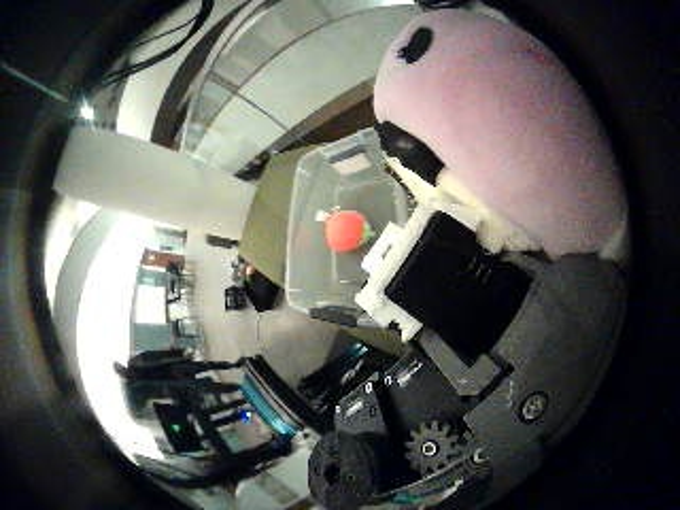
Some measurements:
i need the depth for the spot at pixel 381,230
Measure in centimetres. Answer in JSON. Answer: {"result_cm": 48.6}
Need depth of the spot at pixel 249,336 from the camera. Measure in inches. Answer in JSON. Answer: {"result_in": 64.0}
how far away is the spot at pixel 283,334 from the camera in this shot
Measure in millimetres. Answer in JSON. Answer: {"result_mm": 1312}
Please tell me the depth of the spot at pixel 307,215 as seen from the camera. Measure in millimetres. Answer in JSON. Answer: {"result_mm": 489}
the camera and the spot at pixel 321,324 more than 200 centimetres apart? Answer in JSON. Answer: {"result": false}
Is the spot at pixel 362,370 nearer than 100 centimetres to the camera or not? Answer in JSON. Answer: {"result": true}
